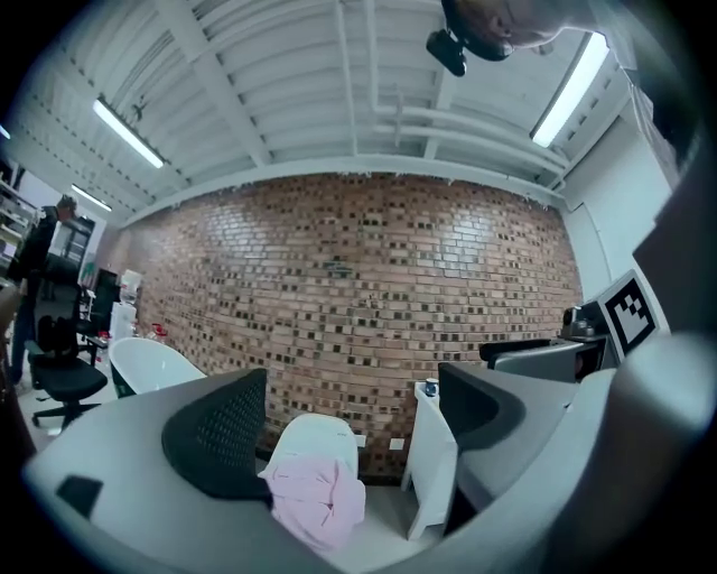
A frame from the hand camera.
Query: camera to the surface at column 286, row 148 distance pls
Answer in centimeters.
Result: 152.3
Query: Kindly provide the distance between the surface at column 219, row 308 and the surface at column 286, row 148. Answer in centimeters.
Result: 181.4
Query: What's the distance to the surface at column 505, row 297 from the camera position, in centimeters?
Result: 99.3
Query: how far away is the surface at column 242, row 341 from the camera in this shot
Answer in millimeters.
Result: 1086
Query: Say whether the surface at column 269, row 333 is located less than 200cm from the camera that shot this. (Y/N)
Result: Y
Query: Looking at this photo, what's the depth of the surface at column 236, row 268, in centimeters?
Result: 123.7
